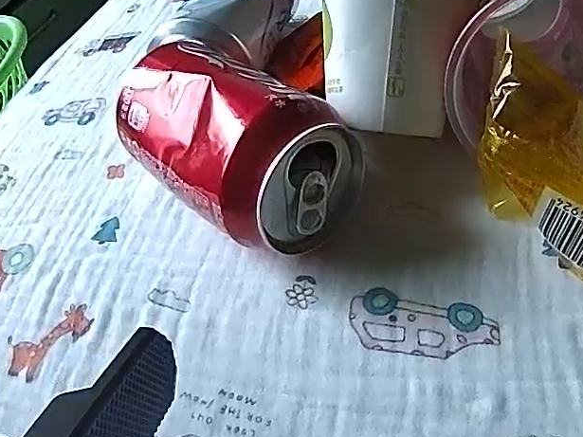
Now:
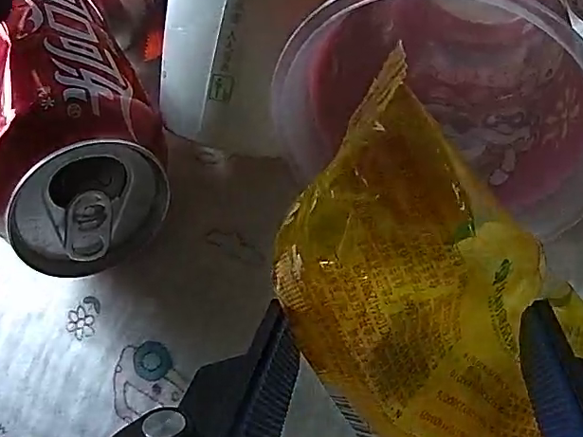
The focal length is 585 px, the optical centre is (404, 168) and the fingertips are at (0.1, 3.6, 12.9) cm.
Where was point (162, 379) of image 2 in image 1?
[395, 310]
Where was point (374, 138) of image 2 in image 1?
[518, 93]
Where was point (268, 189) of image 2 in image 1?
[428, 165]
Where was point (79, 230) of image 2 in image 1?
[305, 208]
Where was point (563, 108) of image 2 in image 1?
out of view
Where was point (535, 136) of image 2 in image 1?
out of view
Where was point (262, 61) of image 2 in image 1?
[423, 63]
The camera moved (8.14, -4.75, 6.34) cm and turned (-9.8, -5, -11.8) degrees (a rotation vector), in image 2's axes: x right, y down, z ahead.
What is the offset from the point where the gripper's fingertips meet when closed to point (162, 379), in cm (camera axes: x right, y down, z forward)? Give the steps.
Match in image 1: (395, 310)
Lens distortion: too large to triangulate
Depth ≈ 15.7 cm
Right of the camera ≈ -7.3 cm
Down from the camera ≈ 6.3 cm
Offset = (right, down, depth) - fingertips = (-7.3, 6.3, 15.7) - (0.1, 3.6, 12.9) = (-7.4, 2.7, 2.8) cm
If I closed now, would that point be between the fingertips? no
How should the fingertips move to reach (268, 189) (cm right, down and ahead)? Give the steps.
Match in image 1: (428, 165)
Lens distortion: small
Without the rotation = (428, 165) rotated by (9.8, 5, 11.8) degrees = (491, 75)
Parallax in x = 491 - 268 = 223 px
Pixels from centre = 491 - 404 = 87 px
Depth = (focal length × move right - pixels from centre × move ahead) / parallax = (585 × 8.14 - 87 × 6.34) / 223 = (4761.9 - 551.58) / 223 = 4210.32 / 223 = 18.9 cm
Right of the camera = (x - centre x) × depth / focal length = (268 - 404) × 18.9 / 585 = -4.4 cm
Down from the camera = (y - centre y) × depth / focal length = (189 - 168) × 18.9 / 585 = 0.7 cm
Offset = (right, down, depth) - fingertips = (-4.4, 0.7, 18.9) - (0.1, 3.6, 12.9) = (-4.5, -2.9, 6.0) cm
If I closed now, would that point be between the fingertips? no
